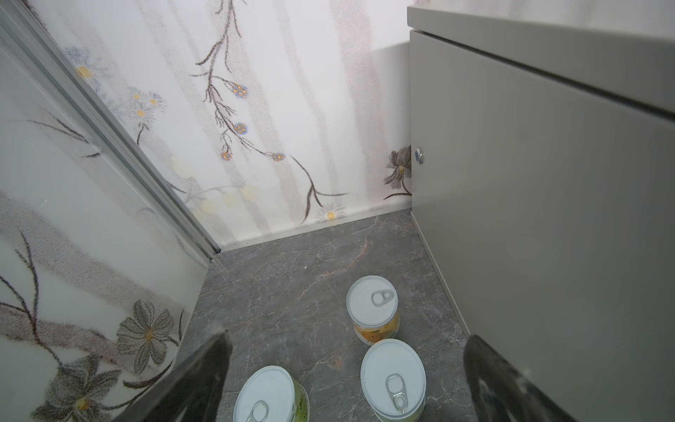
Given point (448, 80) and point (507, 207), the farther one from the lens is point (448, 80).
Relative to the camera, point (312, 127) is deeper than point (463, 44) by 0.258 metres.
The image puts point (558, 46) at a depth of 0.116 metres.
